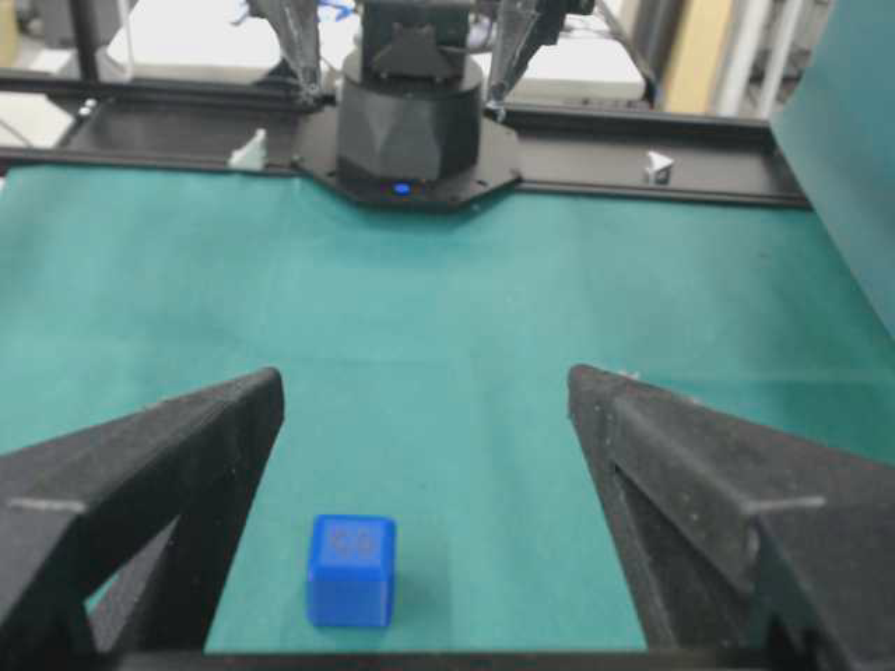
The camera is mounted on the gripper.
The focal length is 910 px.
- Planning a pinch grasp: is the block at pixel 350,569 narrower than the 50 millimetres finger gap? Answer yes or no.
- yes
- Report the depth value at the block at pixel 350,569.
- Estimated at 0.408 metres.
